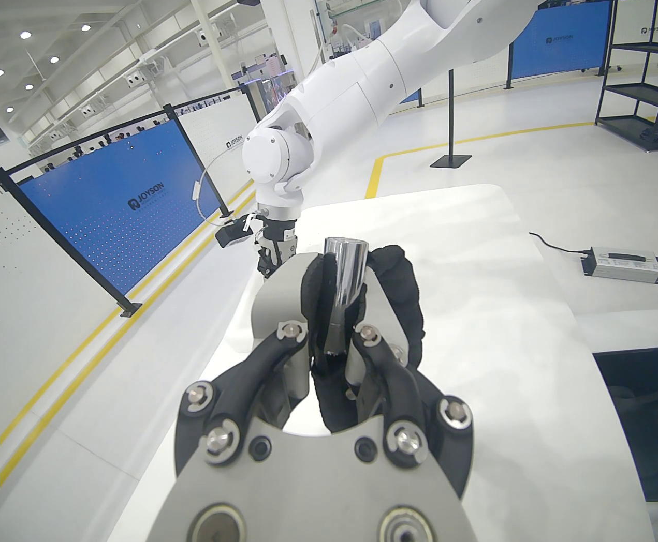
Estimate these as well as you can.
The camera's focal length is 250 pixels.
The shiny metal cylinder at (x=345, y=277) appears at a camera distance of 4.2 inches.
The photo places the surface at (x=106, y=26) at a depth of 140.6 inches.
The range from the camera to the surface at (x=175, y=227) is 89.7 inches.
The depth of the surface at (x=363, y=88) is 12.2 inches.
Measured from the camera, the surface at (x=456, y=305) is 16.7 inches away.
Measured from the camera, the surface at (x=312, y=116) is 12.8 inches away.
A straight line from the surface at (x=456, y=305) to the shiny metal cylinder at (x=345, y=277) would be 15.1 inches long.
